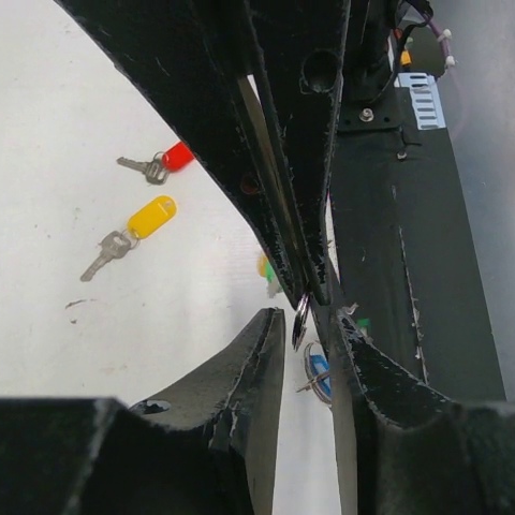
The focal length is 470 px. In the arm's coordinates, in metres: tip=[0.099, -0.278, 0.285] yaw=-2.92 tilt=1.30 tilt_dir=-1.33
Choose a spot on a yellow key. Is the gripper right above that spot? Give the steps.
Yellow key: at (160, 209)
Spot straight below the gripper: (304, 321)
Offset right in the picture ≈ -0.140 m
Offset up in the picture ≈ 0.162 m
Picture right, in the arm's axes = (cos(yaw), sin(yaw)) = (cos(-2.92), sin(-2.92)) = (-0.976, -0.220)
Picture up, in the arm's axes = (-sin(yaw), cos(yaw)) = (0.220, -0.976)
Move = offset right * picture right + offset up * picture up = -0.140 * (-0.976, -0.220) + 0.162 * (0.220, -0.976) = (0.172, -0.127) m
Target = tip + move = (0.099, -0.278) + (0.172, -0.127) = (0.271, -0.405) m
Distance to move = sqrt(0.172^2 + (-0.127)^2) = 0.214 m
Lined up (within 0.02 m)? 0.214 >= 0.02, so no
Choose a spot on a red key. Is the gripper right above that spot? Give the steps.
Red key: at (172, 156)
Spot straight below the gripper: (304, 321)
Offset right in the picture ≈ -0.137 m
Offset up in the picture ≈ 0.217 m
Picture right, in the arm's axes = (cos(yaw), sin(yaw)) = (cos(-2.92), sin(-2.92)) = (-0.976, -0.220)
Picture up, in the arm's axes = (-sin(yaw), cos(yaw)) = (0.220, -0.976)
Move = offset right * picture right + offset up * picture up = -0.137 * (-0.976, -0.220) + 0.217 * (0.220, -0.976) = (0.181, -0.182) m
Target = tip + move = (0.099, -0.278) + (0.181, -0.182) = (0.280, -0.460) m
Distance to move = sqrt(0.181^2 + (-0.182)^2) = 0.257 m
Lined up (within 0.02 m)? 0.257 >= 0.02, so no
